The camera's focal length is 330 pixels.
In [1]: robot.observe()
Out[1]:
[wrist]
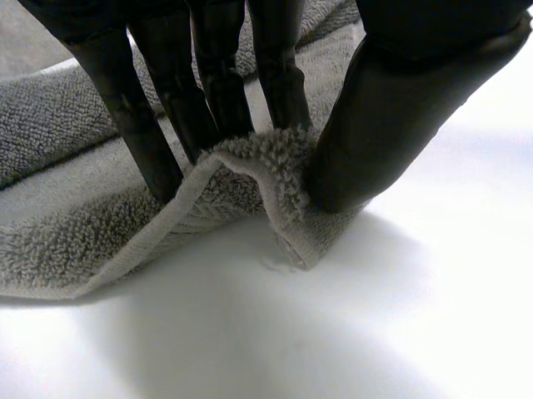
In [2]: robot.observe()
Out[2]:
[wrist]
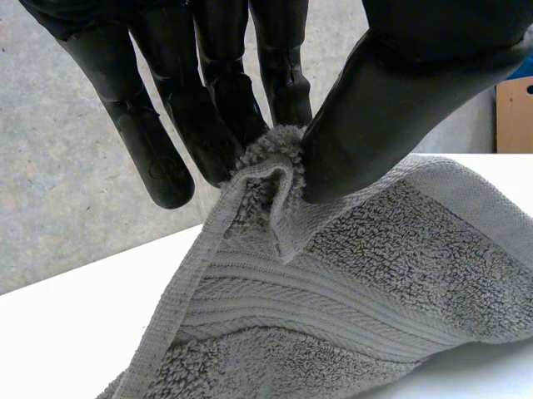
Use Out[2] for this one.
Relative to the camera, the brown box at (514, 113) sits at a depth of 124.7 centimetres.
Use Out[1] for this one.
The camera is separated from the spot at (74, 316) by 18.1 centimetres.
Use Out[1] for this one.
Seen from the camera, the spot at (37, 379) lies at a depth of 16.4 centimetres.
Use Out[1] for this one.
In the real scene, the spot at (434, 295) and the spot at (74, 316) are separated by 20.6 centimetres, point to point.
